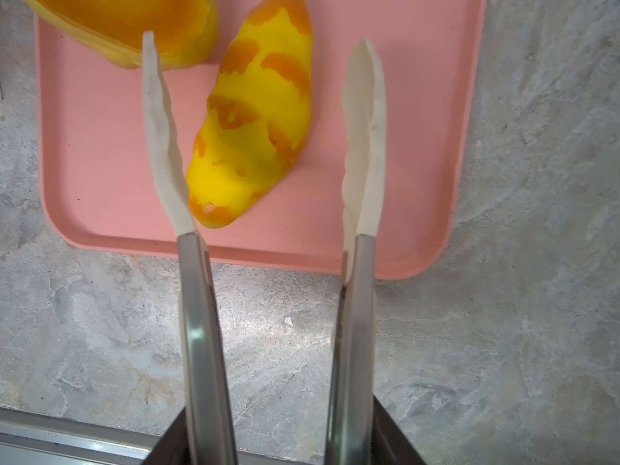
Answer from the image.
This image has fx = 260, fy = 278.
Input: quick q: the point at [66, 148] under 30 cm from the cam? Reply YES or NO.
Output: YES
Input: is the camera less than 40 cm away from the point at [491, 30]
Reply YES or NO.
Output: YES
Input: I'm trying to figure out if the point at [3, 289] or the point at [250, 151] is closer to the camera. Which? Tell me briefly.
Output: The point at [250, 151] sits closer.
Input: Estimate the camera's range to the point at [567, 390]. Tell me briefly.
Output: Estimated at 19.1 cm.
